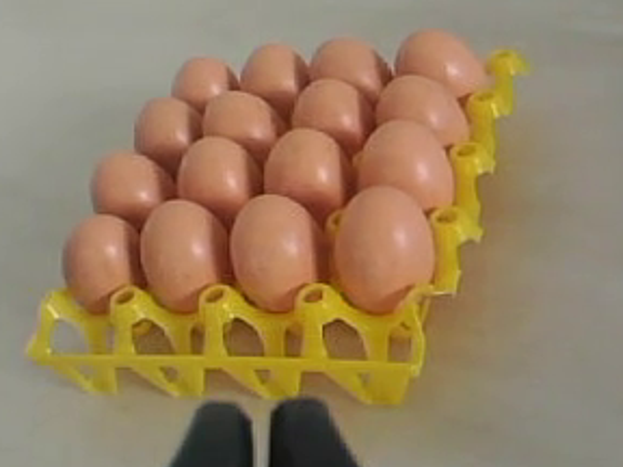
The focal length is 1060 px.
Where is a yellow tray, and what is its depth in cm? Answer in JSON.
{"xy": [364, 353], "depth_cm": 47.1}
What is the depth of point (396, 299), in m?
0.452
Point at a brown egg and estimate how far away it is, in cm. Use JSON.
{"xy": [383, 247], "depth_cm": 44.9}
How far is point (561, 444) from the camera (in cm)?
41.0
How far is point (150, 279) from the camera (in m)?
0.495
